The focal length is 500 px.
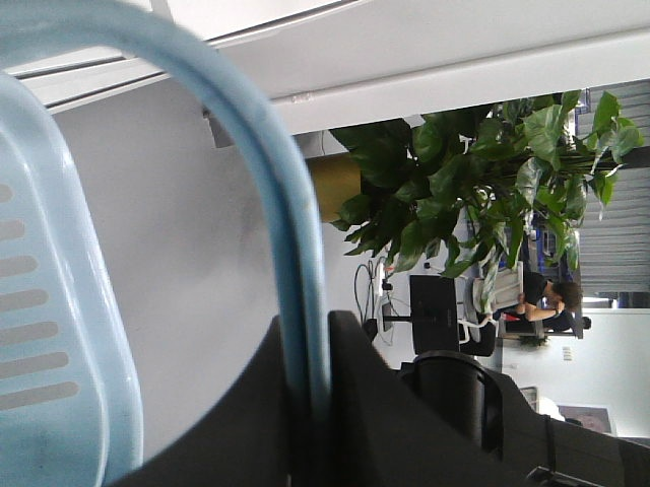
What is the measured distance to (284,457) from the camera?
6.4 centimetres

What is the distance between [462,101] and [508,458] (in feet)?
2.984

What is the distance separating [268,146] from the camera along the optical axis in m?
0.084

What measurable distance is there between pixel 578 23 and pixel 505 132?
44.7 cm

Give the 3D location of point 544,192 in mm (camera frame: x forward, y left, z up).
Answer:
(1368, -627, 81)

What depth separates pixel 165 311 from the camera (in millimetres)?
1290

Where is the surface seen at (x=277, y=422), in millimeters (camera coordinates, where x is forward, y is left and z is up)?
(75, 5, -30)

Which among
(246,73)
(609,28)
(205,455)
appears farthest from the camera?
(246,73)

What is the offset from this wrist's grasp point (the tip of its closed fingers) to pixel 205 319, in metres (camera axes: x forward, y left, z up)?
(1.321, 0.309, -0.249)

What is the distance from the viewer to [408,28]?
107.9cm

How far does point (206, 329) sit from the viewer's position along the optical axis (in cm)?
144.6

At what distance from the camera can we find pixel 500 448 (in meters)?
0.377

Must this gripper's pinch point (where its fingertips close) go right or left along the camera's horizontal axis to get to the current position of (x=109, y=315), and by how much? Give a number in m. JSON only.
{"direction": "left", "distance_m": 0.101}

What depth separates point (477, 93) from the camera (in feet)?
3.681

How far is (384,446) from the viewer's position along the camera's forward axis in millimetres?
66

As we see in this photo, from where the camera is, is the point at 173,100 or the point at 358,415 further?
the point at 173,100

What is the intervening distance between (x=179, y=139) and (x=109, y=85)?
1.450 ft

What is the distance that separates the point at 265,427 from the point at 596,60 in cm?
114.7

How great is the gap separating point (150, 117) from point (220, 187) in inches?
13.05

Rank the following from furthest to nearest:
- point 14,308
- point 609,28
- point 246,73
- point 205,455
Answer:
point 246,73
point 609,28
point 14,308
point 205,455

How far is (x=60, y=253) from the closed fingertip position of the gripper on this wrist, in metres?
0.166

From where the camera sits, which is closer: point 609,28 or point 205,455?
point 205,455

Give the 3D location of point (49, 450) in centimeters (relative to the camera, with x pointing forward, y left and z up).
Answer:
(24.8, 13.0, -11.3)

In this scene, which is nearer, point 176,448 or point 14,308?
point 176,448

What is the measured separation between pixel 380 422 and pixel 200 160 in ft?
4.652

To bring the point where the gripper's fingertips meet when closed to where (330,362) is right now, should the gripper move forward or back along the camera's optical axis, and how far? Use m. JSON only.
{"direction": "back", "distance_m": 0.029}

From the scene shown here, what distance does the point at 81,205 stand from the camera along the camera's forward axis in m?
0.240
